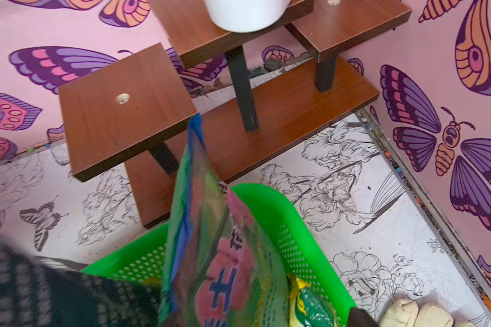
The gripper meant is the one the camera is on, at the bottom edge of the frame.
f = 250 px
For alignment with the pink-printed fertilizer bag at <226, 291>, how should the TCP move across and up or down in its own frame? 2.9 cm to the left and 5.1 cm down.
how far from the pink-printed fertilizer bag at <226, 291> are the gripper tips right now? 8.4 cm.
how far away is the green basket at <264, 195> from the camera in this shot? 31.4 cm.
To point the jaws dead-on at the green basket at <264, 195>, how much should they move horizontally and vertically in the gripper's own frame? 0.6 cm to the left and 6.6 cm down.
